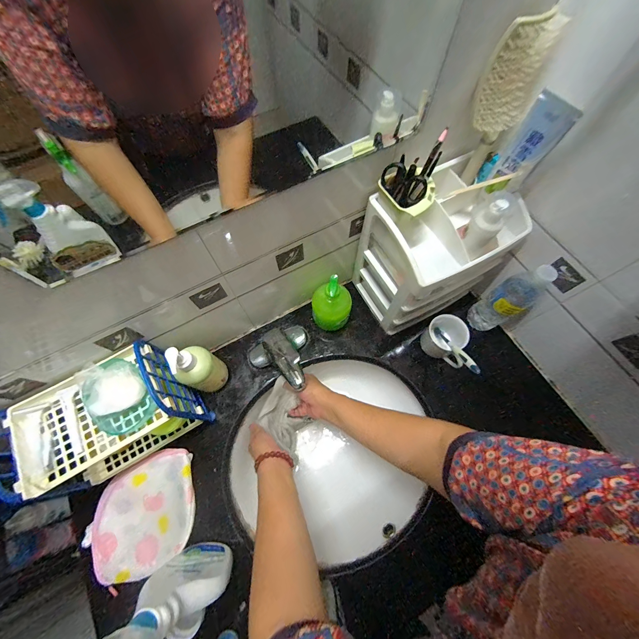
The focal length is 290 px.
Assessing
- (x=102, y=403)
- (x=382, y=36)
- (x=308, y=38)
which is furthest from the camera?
(x=308, y=38)

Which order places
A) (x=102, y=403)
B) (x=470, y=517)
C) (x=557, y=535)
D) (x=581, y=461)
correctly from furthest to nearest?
1. (x=102, y=403)
2. (x=470, y=517)
3. (x=581, y=461)
4. (x=557, y=535)

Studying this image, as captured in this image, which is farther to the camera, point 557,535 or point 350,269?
point 350,269

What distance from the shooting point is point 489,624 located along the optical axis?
0.784 feet

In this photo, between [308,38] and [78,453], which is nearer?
[78,453]

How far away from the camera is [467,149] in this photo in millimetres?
466

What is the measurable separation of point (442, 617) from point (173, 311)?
0.565 meters

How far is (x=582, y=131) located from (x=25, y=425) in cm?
99.1

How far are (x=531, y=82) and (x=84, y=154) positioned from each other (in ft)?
2.440

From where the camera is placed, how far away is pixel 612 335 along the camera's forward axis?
1.517 ft

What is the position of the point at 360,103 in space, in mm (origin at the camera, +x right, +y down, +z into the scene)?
(106, -556, 734)

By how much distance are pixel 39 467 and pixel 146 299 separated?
0.276 metres

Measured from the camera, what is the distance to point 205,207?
85.9 centimetres

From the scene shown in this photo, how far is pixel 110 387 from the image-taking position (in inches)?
16.72

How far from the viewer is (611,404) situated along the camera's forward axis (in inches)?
20.17

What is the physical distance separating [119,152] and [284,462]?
2.221ft

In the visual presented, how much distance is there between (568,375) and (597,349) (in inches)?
3.63

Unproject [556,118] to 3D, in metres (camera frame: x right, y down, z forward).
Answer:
(0.303, -0.257, 0.365)

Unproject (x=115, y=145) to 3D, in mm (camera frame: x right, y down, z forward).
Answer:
(-410, -349, 574)

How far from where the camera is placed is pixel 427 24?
1.629 feet

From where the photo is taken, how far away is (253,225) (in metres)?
0.645

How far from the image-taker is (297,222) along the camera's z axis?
2.125 ft
